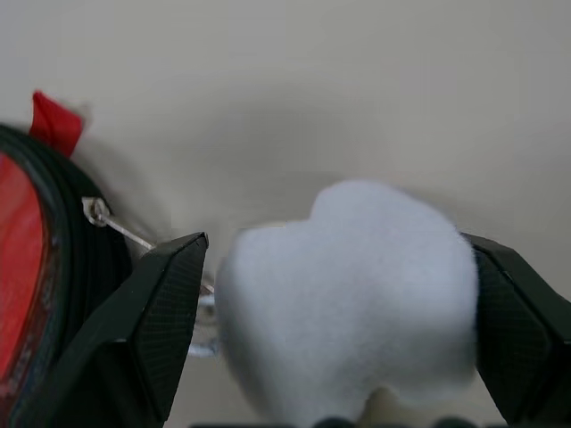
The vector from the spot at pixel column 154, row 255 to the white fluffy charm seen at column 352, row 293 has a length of 4.4 cm.
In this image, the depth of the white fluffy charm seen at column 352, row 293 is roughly 7.6 cm.
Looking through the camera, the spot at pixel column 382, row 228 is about 8.0 cm away.
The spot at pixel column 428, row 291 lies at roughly 7.3 cm from the camera.
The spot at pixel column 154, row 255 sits 7.8 cm from the camera.
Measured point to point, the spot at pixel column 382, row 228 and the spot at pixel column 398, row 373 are 3.1 cm apart.
